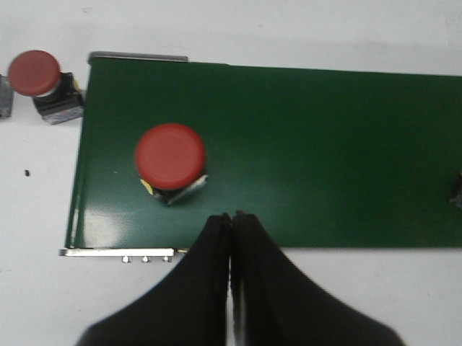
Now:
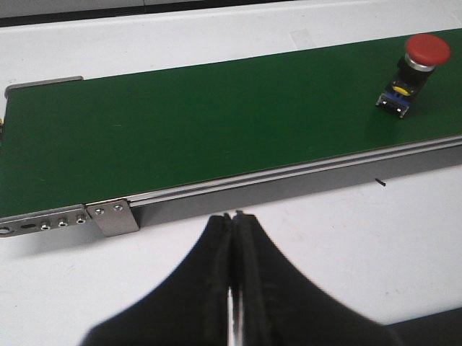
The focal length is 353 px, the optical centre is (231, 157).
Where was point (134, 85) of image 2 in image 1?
[249, 85]
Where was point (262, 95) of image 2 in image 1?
[408, 140]
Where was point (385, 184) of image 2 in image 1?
out of view
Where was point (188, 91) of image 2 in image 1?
[315, 111]
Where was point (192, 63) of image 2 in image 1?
[310, 32]
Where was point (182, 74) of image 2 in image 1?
[311, 82]
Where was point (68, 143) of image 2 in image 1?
hidden
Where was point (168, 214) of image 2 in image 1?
hidden
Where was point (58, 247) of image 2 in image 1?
hidden
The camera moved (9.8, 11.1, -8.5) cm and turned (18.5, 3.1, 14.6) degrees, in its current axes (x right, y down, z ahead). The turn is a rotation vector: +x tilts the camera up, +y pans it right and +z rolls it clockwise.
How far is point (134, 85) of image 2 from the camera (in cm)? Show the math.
Match in image 1: (249, 85)
Lens distortion: small
Corrected for the turn = (249, 85) rotated by (-18.5, -3.1, -14.6) degrees = (226, 199)
Shift in y = 199 - 85 = 114 px
Pixels from centre = 199 - 157 = 42 px
Depth = (focal length * move down - pixels from centre * move ahead) / shift = (353 * 11.1 - 42 * (-8.5)) / 114 = (3918.3 - (-357)) / 114 = 4275.3 / 114 = 37.5 cm
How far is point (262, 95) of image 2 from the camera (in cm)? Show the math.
Match in image 1: (408, 140)
Lens distortion: small
Corrected for the turn = (408, 140) rotated by (-18.5, -3.1, -14.6) degrees = (392, 212)
Shift in x = 392 - 262 = 130 px
Pixels from centre = 392 - 231 = 161 px
Depth = (focal length * move right - pixels from centre * move ahead) / shift = (353 * 9.8 - 161 * (-8.5)) / 130 = (3459.4 - (-1368.5)) / 130 = 4827.9 / 130 = 37.1 cm
